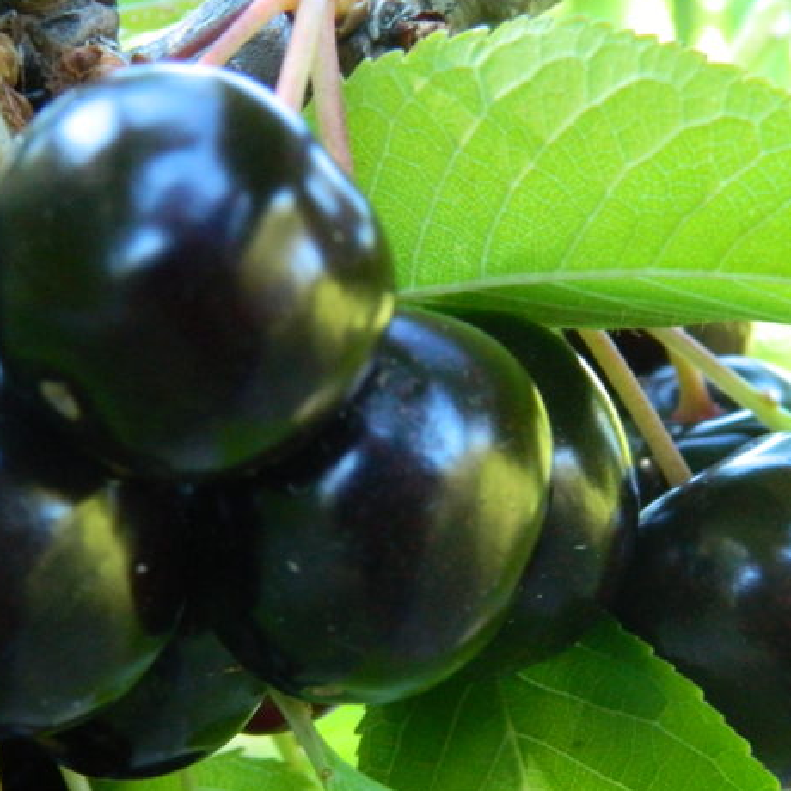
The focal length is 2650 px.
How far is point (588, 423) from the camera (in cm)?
17.2
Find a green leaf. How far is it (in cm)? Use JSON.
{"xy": [631, 190], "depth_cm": 16.6}
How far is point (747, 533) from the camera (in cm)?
18.0
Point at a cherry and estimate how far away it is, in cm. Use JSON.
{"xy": [183, 270], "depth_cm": 14.1}
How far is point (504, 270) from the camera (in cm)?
17.0
